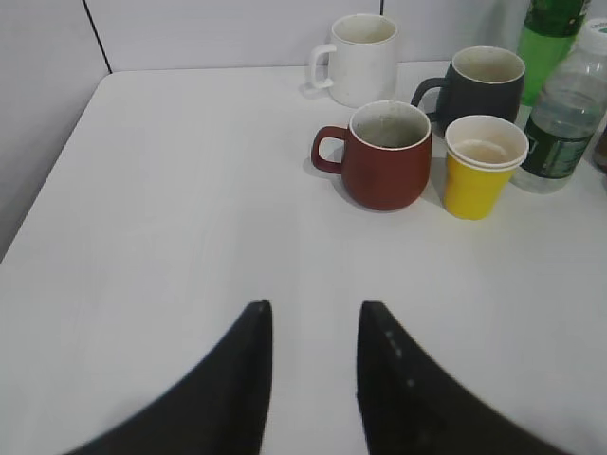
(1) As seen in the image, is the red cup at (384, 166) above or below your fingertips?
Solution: above
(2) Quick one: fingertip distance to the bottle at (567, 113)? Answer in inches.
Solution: 15.6 in
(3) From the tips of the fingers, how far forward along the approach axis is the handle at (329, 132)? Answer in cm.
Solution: 36.7 cm
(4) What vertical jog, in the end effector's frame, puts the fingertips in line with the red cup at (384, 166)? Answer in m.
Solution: down: 0.039 m
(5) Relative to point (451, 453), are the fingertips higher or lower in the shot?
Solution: higher
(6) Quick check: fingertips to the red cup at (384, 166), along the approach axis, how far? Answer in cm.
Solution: 31.6 cm
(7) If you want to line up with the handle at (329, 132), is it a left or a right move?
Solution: right
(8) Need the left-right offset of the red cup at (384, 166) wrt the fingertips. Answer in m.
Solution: right: 0.070 m
